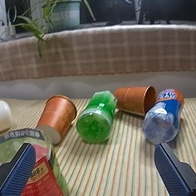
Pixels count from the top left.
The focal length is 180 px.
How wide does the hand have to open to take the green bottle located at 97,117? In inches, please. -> 2.4 in
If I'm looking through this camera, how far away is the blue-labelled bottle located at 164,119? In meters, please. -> 0.268 m
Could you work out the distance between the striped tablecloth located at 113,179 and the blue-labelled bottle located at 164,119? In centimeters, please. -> 12.3 cm
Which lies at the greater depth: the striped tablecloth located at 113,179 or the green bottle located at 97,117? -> the green bottle
